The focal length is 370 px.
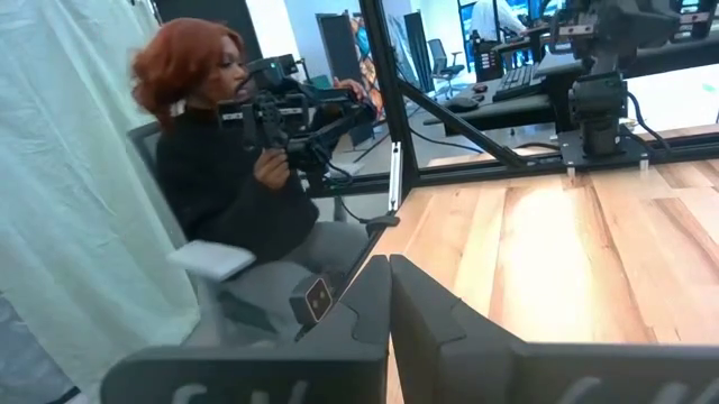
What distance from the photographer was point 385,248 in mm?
604

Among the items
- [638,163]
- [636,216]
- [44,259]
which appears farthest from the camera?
[44,259]

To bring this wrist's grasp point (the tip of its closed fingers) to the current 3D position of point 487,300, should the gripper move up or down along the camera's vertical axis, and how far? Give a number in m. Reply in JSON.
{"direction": "down", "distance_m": 0.095}

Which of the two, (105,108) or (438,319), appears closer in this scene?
(438,319)

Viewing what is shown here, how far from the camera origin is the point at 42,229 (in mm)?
1623

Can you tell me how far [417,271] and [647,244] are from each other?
1.597 feet

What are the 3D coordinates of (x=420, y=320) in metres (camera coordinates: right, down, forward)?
(0.012, 0.022, 0.069)

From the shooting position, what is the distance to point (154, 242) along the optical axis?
2.041m

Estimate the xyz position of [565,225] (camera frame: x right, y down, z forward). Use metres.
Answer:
(0.304, 0.030, 0.524)

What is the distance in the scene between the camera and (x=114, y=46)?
6.260 feet

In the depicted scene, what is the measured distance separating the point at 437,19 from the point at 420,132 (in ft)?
10.637

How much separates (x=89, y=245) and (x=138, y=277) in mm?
303

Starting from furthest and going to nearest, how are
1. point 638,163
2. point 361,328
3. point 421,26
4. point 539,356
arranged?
point 421,26 → point 638,163 → point 361,328 → point 539,356

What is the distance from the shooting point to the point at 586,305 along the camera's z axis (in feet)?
1.237

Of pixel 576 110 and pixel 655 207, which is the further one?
pixel 576 110

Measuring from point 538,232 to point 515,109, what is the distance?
594 millimetres

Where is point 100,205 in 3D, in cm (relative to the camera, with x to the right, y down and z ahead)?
(-128.4, 1.0, 181.8)

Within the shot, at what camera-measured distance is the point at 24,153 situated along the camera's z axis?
1585 millimetres

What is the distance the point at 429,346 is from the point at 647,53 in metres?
1.069

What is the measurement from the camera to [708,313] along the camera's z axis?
33.1 centimetres

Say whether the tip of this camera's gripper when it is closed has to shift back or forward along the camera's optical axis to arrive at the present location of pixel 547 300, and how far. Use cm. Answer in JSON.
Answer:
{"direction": "forward", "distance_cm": 29.1}

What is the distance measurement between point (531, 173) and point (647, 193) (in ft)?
0.640

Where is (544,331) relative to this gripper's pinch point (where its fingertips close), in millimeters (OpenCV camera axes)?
(178, 109, 253)

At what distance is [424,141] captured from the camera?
82.0cm

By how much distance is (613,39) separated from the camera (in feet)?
1.510

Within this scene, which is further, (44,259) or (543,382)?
(44,259)

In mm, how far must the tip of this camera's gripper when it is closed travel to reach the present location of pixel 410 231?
533
